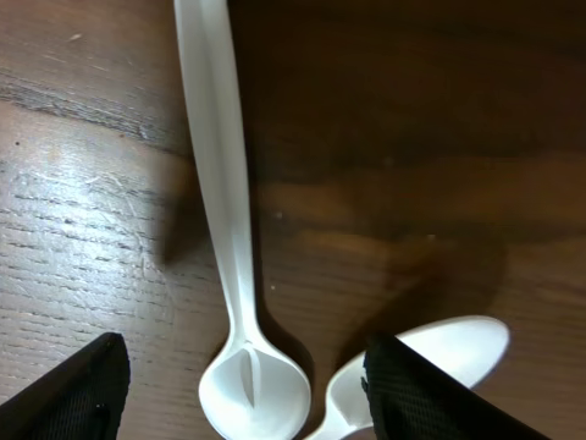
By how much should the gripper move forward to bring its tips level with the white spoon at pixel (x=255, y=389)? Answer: About 2.4cm.
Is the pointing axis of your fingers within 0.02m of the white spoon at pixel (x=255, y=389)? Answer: No.
